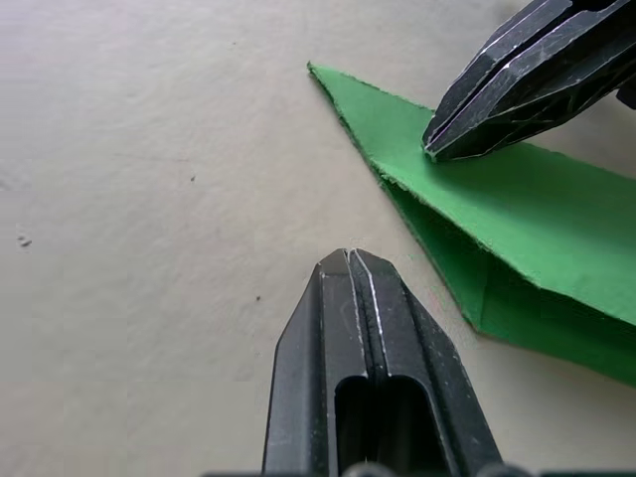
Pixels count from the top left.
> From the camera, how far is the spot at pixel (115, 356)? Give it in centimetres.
8.4
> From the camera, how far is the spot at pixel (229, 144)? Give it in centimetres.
11.4
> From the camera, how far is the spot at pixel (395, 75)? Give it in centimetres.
13.8
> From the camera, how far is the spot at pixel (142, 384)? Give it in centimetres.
8.3
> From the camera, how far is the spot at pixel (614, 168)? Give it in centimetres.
13.5
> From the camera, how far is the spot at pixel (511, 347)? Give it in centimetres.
10.3
